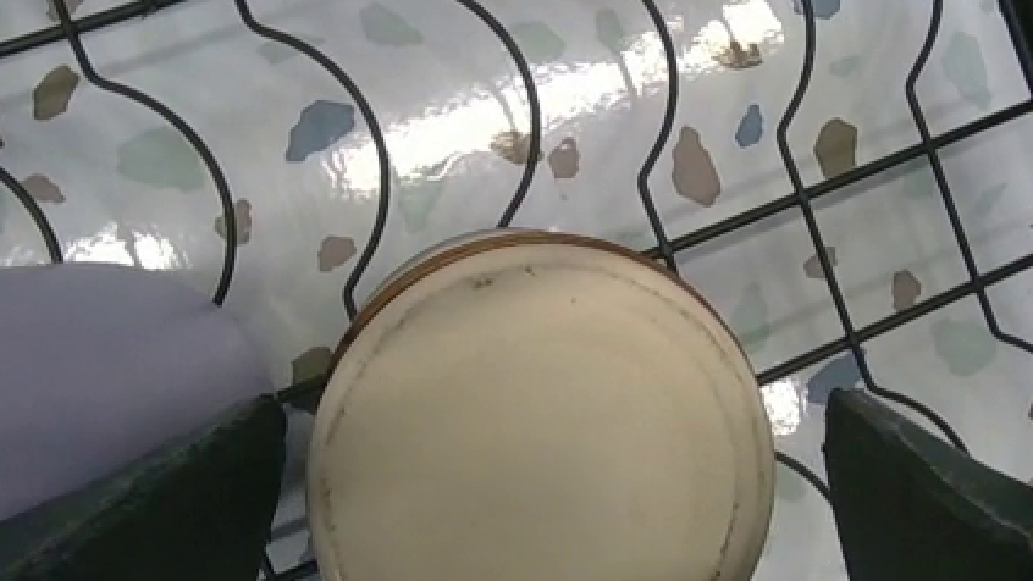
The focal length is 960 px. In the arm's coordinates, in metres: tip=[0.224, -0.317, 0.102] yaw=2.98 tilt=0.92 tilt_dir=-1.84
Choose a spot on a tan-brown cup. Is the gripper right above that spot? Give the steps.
Tan-brown cup: at (540, 504)
Spot straight below the gripper: (556, 411)
Offset right in the image ≈ -0.004 m
Offset up in the image ≈ -0.010 m
Image right, in the arm's axes = (cos(yaw), sin(yaw)) = (cos(2.98), sin(2.98)) = (-0.987, 0.161)
Image up, in the arm's axes = (-sin(yaw), cos(yaw)) = (-0.161, -0.987)
Move = offset right × image right + offset up × image up = -0.004 × (-0.987, 0.161) + (-0.010) × (-0.161, -0.987) = (0.006, 0.009) m
New position = tip + move = (0.224, -0.317) + (0.006, 0.009) = (0.230, -0.308) m
Distance to move = √(0.006² + 0.009²) = 0.011 m
Lined up (within 0.02 m)? 0.011 < 0.02, so yes
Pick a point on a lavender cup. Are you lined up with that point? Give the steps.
Lavender cup: at (8, 394)
Spot straight below the gripper: (556, 411)
Offset right in the image ≈ -0.068 m
Offset up in the image ≈ 0.005 m
Image right, in the arm's axes = (cos(yaw), sin(yaw)) = (cos(2.98), sin(2.98)) = (-0.987, 0.161)
Image up, in the arm's axes = (-sin(yaw), cos(yaw)) = (-0.161, -0.987)
Move = offset right × image right + offset up × image up = -0.068 × (-0.987, 0.161) + 0.005 × (-0.161, -0.987) = (0.066, -0.016) m
New position = tip + move = (0.224, -0.317) + (0.066, -0.016) = (0.290, -0.333) m
Distance to move = √(0.066² + (-0.016)²) = 0.068 m
Lined up (within 0.02 m)? 0.068 ≥ 0.02, so no
